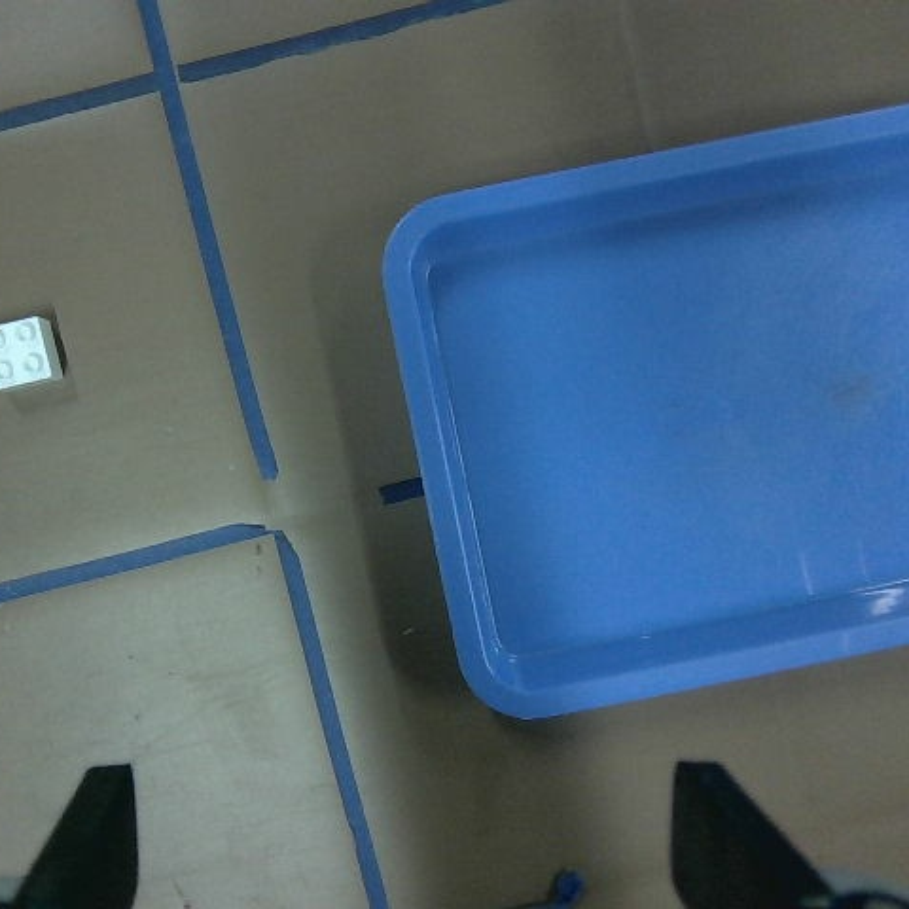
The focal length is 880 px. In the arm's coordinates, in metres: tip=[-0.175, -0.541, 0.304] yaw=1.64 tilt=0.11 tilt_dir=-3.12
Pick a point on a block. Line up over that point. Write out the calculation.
Block: pixel (17, 349)
Spot straight below the gripper: (366, 564)
Gap right in the image ~ -0.176 m
Gap up in the image ~ 0.116 m
Image right, in the arm's axes = (cos(yaw), sin(yaw)) = (cos(1.64), sin(1.64)) = (-0.069, 0.998)
Image up, in the arm's axes = (-sin(yaw), cos(yaw)) = (-0.998, -0.069)
Move = gap right * image right + gap up * image up = -0.176 * (-0.069, 0.998) + 0.116 * (-0.998, -0.069) = (-0.104, -0.184) m
Goal = tip + move = (-0.175, -0.541) + (-0.104, -0.184) = (-0.279, -0.725) m
Length of the move = sqrt((-0.104)**2 + (-0.184)**2) = 0.211 m
Lined up before moving (within 0.02 m)? 0.211 >= 0.02, so no
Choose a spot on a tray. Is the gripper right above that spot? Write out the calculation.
Tray: pixel (669, 355)
Spot straight below the gripper: (366, 564)
Gap right in the image ~ 0.162 m
Gap up in the image ~ 0.107 m
Image right, in the arm's axes = (cos(yaw), sin(yaw)) = (cos(1.64), sin(1.64)) = (-0.069, 0.998)
Image up, in the arm's axes = (-sin(yaw), cos(yaw)) = (-0.998, -0.069)
Move = gap right * image right + gap up * image up = 0.162 * (-0.069, 0.998) + 0.107 * (-0.998, -0.069) = (-0.118, 0.154) m
Goal = tip + move = (-0.175, -0.541) + (-0.118, 0.154) = (-0.293, -0.387) m
Length of the move = sqrt((-0.118)**2 + 0.154**2) = 0.194 m
Lined up (within 0.02 m)? 0.194 >= 0.02, so no
